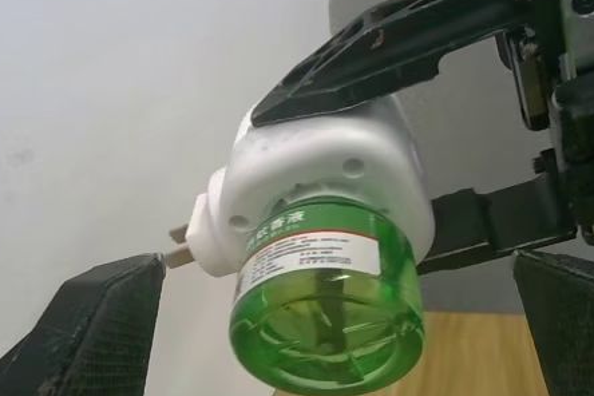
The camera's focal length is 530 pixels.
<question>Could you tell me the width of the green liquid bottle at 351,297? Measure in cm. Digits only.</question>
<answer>4</answer>
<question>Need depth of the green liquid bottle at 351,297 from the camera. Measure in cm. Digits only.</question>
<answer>11</answer>
